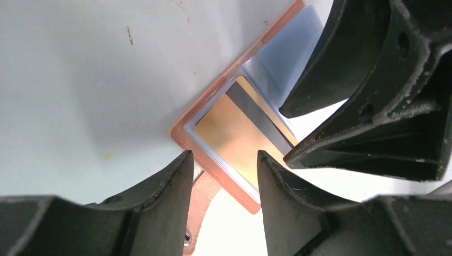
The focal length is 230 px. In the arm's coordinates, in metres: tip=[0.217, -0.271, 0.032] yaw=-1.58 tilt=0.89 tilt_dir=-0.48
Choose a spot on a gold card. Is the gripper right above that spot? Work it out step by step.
Gold card: at (240, 128)
Where the gripper would land: (209, 149)
Gap right in the picture ≈ 0.023 m
Gap up in the picture ≈ 0.014 m
Picture right, in the arm's axes = (cos(yaw), sin(yaw)) = (cos(-1.58), sin(-1.58)) = (-0.009, -1.000)
Picture up, in the arm's axes = (-sin(yaw), cos(yaw)) = (1.000, -0.009)
Move = gap right · picture right + gap up · picture up = 0.023 · (-0.009, -1.000) + 0.014 · (1.000, -0.009) = (0.014, -0.023) m
New position = tip + move = (0.217, -0.271) + (0.014, -0.023) = (0.231, -0.294) m
Distance to move = √(0.014² + (-0.023)²) = 0.027 m
Lined up (within 0.02 m)? 0.027 ≥ 0.02, so no
